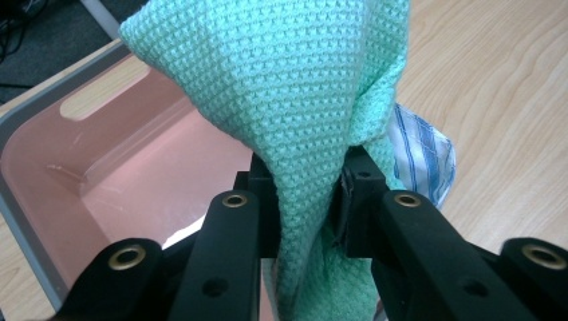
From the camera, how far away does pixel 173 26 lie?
0.241 feet

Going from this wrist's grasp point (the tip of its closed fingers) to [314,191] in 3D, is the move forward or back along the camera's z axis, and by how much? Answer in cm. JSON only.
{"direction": "back", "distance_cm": 2.8}

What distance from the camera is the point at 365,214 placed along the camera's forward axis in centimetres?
8.3

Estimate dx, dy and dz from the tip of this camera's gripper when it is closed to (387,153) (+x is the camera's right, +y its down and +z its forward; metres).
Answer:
(0.027, -0.005, -0.009)

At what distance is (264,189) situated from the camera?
0.085m

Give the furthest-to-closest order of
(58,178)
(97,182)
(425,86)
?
(425,86) → (97,182) → (58,178)

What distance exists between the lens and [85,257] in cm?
20.5

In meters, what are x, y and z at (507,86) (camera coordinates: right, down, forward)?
(0.239, -0.080, 0.309)

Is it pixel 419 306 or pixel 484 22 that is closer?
pixel 419 306

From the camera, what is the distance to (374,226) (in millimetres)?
81

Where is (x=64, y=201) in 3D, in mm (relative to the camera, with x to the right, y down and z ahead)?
(-183, 34, 240)

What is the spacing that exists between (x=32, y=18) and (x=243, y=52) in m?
1.835

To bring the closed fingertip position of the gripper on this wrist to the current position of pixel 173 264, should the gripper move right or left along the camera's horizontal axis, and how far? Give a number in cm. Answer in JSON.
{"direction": "left", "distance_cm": 3.5}

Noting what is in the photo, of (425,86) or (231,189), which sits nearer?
(231,189)

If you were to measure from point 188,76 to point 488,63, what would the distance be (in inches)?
14.33

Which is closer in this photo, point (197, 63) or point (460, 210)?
point (197, 63)

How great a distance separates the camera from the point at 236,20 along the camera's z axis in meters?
0.071

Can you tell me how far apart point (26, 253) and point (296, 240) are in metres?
0.175

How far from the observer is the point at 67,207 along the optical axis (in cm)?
23.7

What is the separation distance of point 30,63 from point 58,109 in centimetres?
141.4

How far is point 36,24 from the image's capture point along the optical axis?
1.326 m

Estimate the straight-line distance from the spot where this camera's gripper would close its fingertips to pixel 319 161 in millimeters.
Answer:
30

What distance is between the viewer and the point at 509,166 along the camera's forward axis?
0.887 ft

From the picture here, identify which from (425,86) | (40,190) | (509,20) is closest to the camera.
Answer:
(40,190)

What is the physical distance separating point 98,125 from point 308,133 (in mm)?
248

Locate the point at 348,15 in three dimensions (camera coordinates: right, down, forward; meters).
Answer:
(0.017, -0.038, 0.075)

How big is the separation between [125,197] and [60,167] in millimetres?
57
